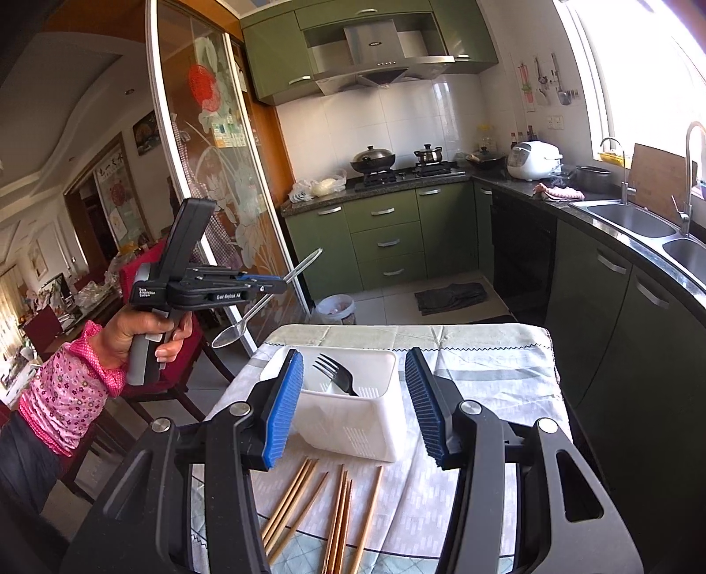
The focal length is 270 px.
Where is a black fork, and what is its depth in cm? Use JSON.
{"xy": [335, 370], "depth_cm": 29.2}
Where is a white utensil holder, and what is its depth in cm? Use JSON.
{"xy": [353, 424], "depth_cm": 25.5}
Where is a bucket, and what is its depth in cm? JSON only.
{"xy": [335, 309], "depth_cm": 177.8}
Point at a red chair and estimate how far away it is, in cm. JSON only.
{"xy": [189, 357], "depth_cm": 113.5}
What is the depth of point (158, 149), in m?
1.90
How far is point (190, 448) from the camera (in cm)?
6.5
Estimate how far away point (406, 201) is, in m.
1.62
